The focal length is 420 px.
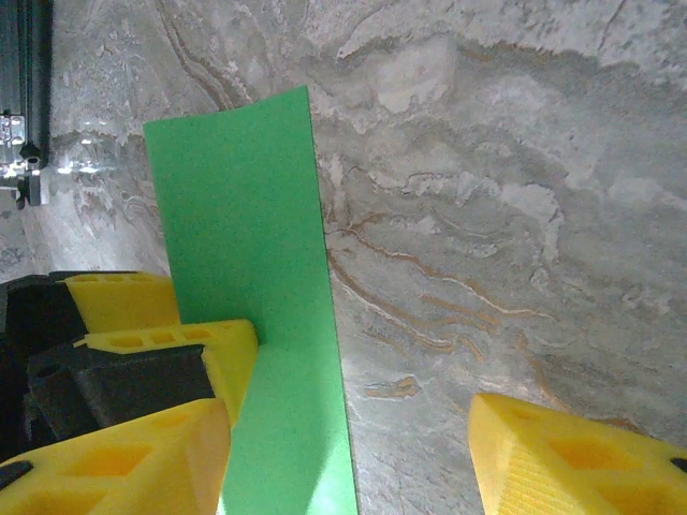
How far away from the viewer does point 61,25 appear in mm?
286

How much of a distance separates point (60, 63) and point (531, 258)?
0.36 meters

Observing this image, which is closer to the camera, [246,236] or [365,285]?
[365,285]

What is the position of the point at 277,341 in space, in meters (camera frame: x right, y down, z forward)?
(-0.028, 0.034, 0.171)

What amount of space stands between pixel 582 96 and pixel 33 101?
400 mm

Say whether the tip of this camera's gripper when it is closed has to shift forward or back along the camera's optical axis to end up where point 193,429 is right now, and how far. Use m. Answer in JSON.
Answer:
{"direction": "back", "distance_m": 0.018}

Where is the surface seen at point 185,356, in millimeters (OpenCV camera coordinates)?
(-51, 32, 134)

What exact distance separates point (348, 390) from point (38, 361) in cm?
10.0

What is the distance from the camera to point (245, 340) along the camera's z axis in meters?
0.17

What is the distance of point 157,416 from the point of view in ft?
0.27

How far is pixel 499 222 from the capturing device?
0.321 ft

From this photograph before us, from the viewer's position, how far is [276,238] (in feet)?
0.53

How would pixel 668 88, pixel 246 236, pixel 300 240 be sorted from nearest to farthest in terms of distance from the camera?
pixel 668 88
pixel 300 240
pixel 246 236

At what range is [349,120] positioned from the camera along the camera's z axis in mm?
123

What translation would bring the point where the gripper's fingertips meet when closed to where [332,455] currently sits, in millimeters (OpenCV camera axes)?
(-6, 43, 72)

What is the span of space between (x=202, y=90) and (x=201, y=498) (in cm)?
15.6

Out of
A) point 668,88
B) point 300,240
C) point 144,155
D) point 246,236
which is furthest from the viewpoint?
point 144,155

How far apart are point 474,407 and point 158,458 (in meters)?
0.06

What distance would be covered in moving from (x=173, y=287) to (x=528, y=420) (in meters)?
0.18

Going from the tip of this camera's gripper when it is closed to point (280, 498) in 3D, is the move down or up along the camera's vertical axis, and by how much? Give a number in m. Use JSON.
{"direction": "down", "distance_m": 0.077}

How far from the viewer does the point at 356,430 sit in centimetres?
15.3

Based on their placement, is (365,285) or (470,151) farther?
(365,285)

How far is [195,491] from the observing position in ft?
0.25

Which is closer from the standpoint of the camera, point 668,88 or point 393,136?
point 668,88

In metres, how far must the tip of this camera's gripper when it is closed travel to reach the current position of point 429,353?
0.04

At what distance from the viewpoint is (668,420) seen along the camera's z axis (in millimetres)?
82

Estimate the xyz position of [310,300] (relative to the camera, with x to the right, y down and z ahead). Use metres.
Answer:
(-0.013, 0.016, 0.154)
